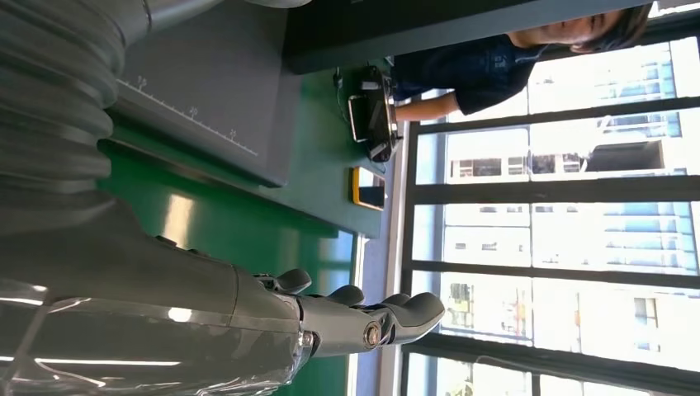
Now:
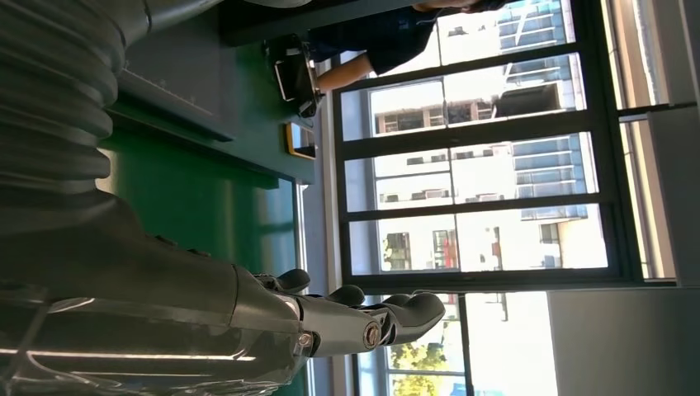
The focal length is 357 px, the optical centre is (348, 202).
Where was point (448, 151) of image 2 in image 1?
[528, 205]
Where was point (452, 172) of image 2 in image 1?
[532, 228]
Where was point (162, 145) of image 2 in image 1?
[198, 188]
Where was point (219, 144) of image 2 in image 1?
[265, 191]
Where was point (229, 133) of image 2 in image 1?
[278, 178]
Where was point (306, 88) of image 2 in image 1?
[381, 129]
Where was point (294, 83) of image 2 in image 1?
[368, 122]
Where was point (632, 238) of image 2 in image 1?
out of view
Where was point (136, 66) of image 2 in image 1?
[163, 89]
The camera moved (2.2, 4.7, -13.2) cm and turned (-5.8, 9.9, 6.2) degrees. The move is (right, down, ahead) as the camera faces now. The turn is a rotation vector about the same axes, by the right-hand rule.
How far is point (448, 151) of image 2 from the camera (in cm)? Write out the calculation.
In image 1: (528, 205)
Lens distortion: small
Without the rotation = (528, 205) rotated by (5.8, -9.9, -6.2) degrees = (455, 155)
Shift in x = 455 - 448 = 7 px, too small to triangulate
Depth ~ 279.4 cm
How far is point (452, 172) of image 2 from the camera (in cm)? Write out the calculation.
In image 1: (532, 228)
Lens distortion: small
Without the rotation = (532, 228) rotated by (5.8, -9.9, -6.2) degrees = (459, 176)
Shift in x = 459 - 452 = 7 px, too small to triangulate
Depth ~ 277.3 cm
